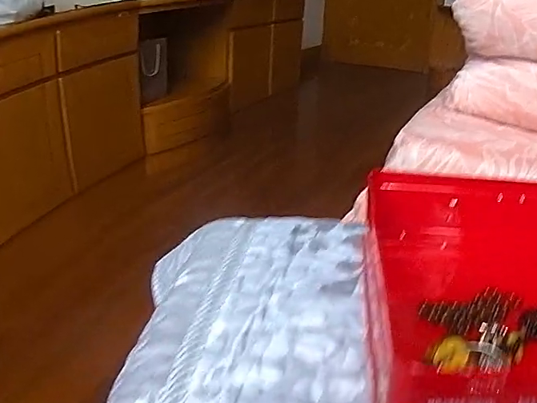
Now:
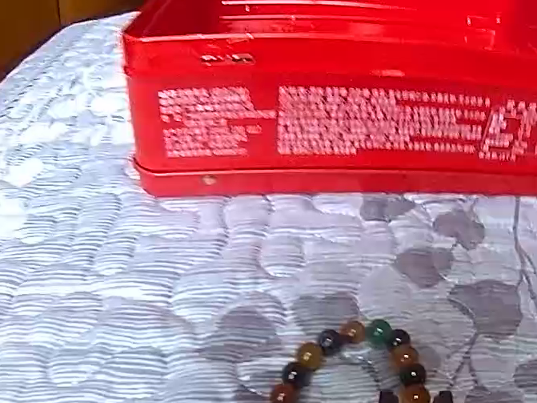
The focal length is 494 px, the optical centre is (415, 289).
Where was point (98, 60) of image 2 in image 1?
[279, 288]
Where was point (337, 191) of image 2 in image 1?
out of view
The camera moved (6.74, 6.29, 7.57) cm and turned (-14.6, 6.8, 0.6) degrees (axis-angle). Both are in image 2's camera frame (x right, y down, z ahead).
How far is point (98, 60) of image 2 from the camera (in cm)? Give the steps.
Match in image 1: (279, 288)
Lens distortion: too large to triangulate
Estimated depth ≈ 24.9 cm
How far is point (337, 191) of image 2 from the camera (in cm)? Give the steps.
Match in image 1: out of view, so can't triangulate
Estimated depth ≈ 19.8 cm
